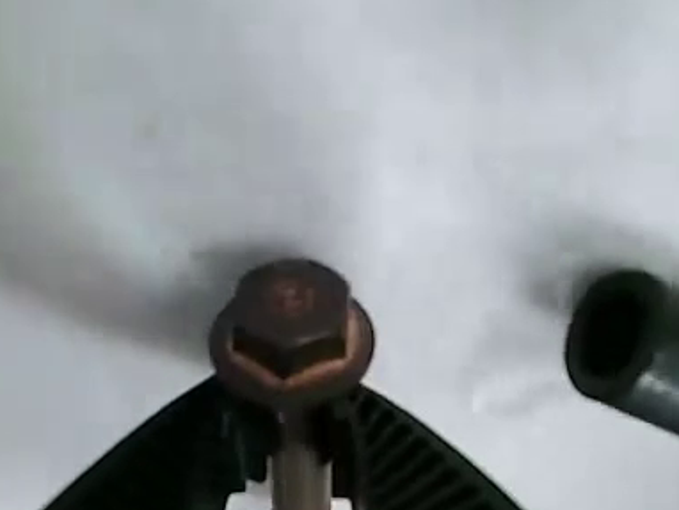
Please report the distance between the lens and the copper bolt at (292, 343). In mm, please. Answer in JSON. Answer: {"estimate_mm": 110}
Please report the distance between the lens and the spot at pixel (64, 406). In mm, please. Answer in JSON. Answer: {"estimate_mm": 148}
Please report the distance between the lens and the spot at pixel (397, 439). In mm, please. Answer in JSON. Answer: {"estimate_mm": 115}
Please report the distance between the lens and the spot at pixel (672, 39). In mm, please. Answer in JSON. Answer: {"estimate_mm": 100}
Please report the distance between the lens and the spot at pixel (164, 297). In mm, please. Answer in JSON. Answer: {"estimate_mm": 131}
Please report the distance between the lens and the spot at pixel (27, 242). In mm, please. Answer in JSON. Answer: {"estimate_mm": 123}
